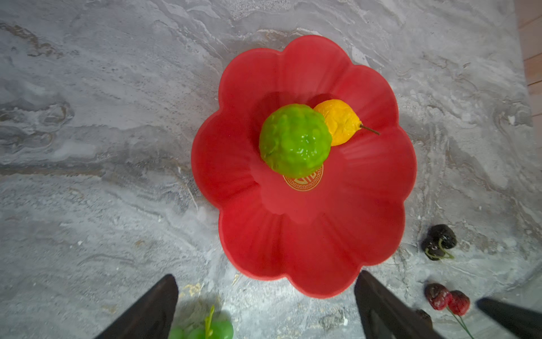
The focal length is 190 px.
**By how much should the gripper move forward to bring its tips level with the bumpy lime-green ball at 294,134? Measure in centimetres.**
10.8

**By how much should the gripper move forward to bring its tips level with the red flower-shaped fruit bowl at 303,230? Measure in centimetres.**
12.1

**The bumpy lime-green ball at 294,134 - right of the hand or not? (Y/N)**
Y

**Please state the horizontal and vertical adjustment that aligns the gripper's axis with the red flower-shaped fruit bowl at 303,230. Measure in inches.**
right by 2.0, down by 3.0

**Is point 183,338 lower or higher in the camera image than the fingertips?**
lower

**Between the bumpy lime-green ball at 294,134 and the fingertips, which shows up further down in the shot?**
the fingertips

